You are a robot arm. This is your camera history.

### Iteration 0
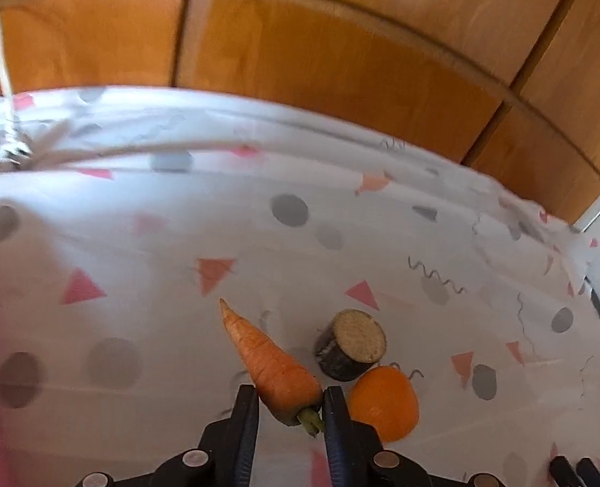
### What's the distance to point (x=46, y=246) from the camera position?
About 16.9 cm.


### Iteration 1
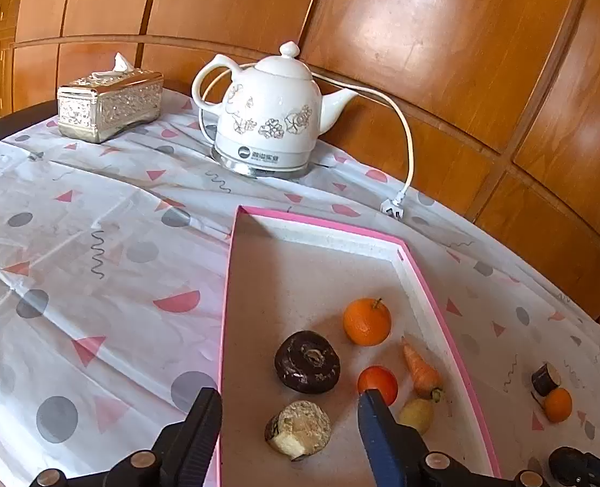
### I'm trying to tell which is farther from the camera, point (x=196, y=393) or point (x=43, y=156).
Point (x=43, y=156).

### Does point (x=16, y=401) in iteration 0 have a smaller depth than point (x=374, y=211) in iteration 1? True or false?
True.

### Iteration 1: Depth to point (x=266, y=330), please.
About 24.2 cm.

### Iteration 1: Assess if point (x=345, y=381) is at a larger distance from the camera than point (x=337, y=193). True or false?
False.

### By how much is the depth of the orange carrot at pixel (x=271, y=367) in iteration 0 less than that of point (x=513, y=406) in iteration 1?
14.0 cm.

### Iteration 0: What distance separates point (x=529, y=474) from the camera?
About 16.4 cm.

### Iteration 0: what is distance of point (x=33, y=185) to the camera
About 17.8 cm.

